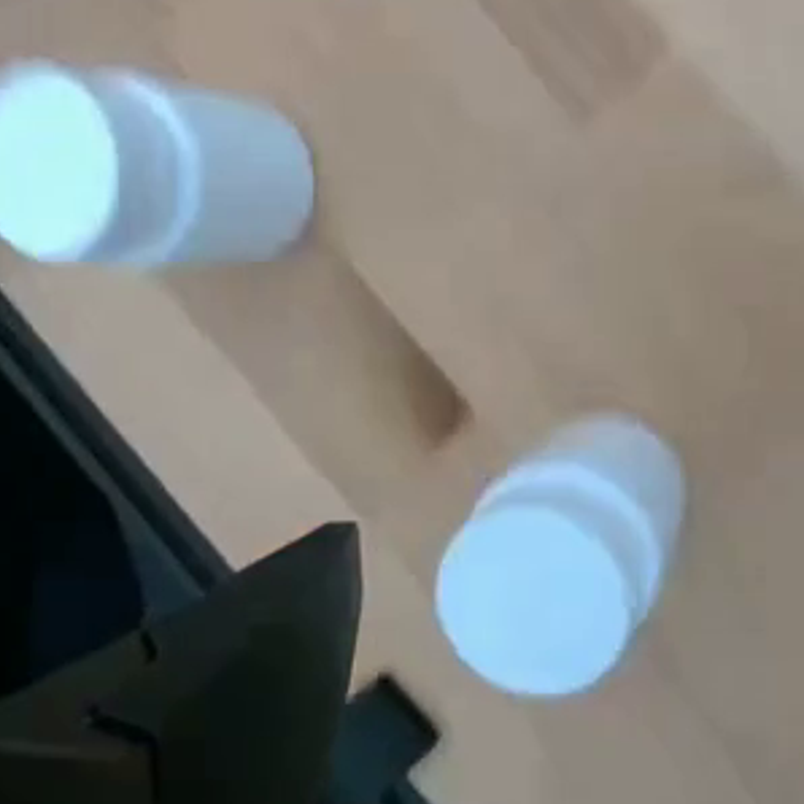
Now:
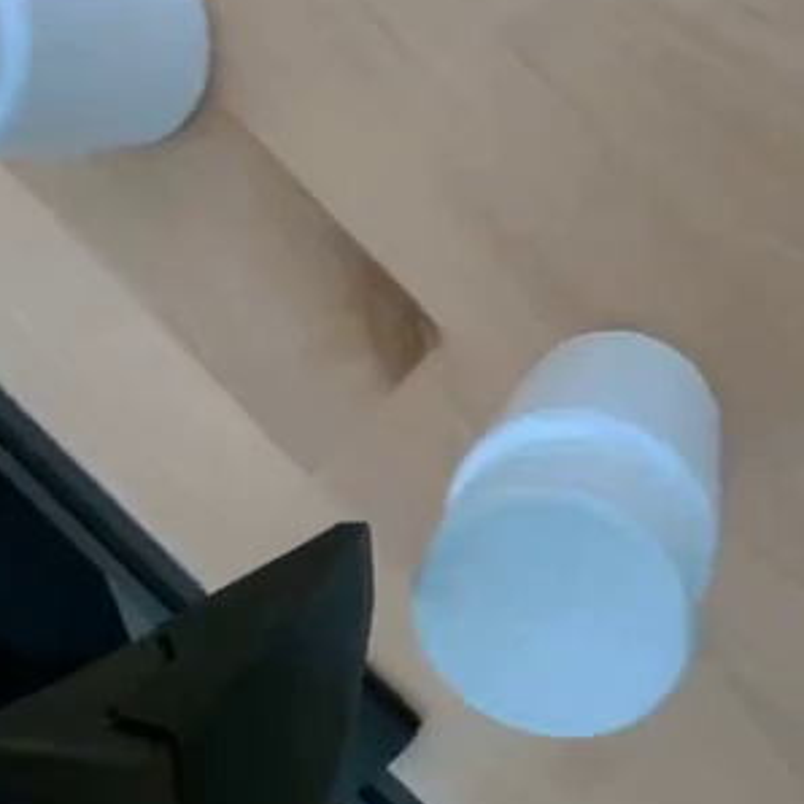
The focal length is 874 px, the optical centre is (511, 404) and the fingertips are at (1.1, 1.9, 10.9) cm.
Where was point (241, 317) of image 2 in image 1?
[318, 392]
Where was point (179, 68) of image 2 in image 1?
[290, 203]
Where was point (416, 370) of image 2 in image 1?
[450, 440]
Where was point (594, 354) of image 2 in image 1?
[589, 427]
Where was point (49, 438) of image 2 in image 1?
[155, 480]
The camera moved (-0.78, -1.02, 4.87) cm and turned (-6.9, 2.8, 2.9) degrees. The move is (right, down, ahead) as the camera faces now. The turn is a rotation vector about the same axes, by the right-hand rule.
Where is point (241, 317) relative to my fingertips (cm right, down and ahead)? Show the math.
Match in image 1: (318, 392)
Lens distortion: small
With the camera's turn undone = (318, 392) rotated by (6.9, -2.8, -2.9) degrees = (268, 296)
Shift in x = 268 - 241 = 27 px
Pixels from centre = 268 - 511 = -243 px
Depth = (focal length × move right - pixels from centre × move ahead) / shift = (874 × (-0.78) - (-243) × 4.87) / 27 = (-681.72 - (-1183.41)) / 27 = 501.69 / 27 = 18.6 cm
Right of the camera = (x - centre x) × depth / focal length = (241 - 511) × 18.6 / 874 = -5.7 cm
Down from the camera = (y - centre y) × depth / focal length = (317 - 404) × 18.6 / 874 = -1.9 cm
From the fingertips = (right, down, depth) - fingertips = (-5.7, -1.9, 18.6) - (1.1, 1.9, 10.9) = (-6.8, -3.8, 7.7) cm
Between the fingers? no
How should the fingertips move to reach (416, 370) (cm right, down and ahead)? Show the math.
Match in image 1: (450, 440)
Lens distortion: small
With the camera's turn undone = (450, 440) rotated by (6.9, -2.8, -2.9) degrees = (406, 339)
Shift in y = 339 - 370 = -31 px
Pixels from centre = 339 - 404 = -65 px
Depth = (focal length × move down - pixels from centre × move ahead) / shift = (874 × (-1.02) - (-65) × 4.87) / (-31) = (-891.48 - (-316.55)) / (-31) = -574.93 / (-31) = 18.5 cm
Right of the camera = (x - centre x) × depth / focal length = (416 - 511) × 18.5 / 874 = -2.0 cm
Down from the camera = (y - centre y) × depth / focal length = (370 - 404) × 18.5 / 874 = -0.7 cm
From the fingertips = (right, down, depth) - fingertips = (-2.0, -0.7, 18.5) - (1.1, 1.9, 10.9) = (-3.1, -2.6, 7.6) cm
Between the fingers? no
